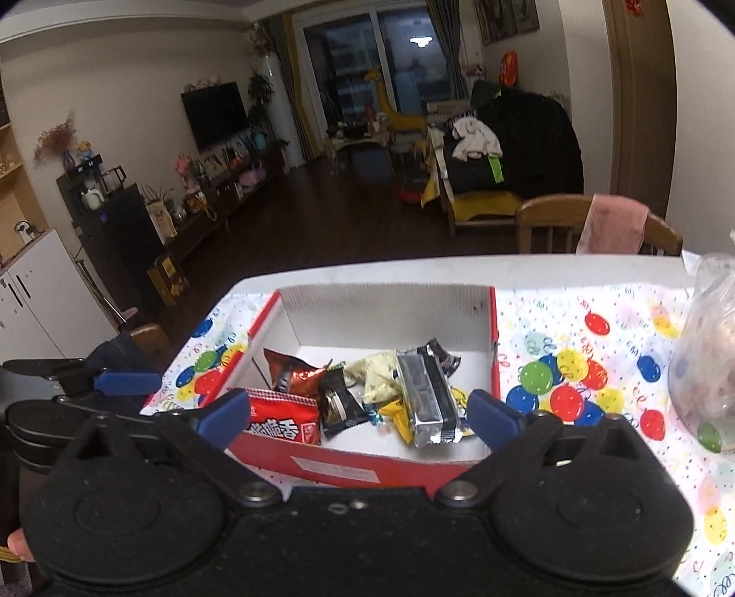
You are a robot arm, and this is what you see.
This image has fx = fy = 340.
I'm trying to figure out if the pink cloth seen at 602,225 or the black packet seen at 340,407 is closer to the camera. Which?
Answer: The black packet
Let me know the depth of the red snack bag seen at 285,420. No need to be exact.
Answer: 13 inches
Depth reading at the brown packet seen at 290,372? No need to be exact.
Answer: 14 inches
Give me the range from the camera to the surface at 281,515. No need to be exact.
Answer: 2 inches
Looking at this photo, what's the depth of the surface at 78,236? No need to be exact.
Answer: 71 inches
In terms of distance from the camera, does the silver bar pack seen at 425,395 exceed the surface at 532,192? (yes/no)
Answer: No
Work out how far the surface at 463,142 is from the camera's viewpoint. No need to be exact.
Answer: 65 inches
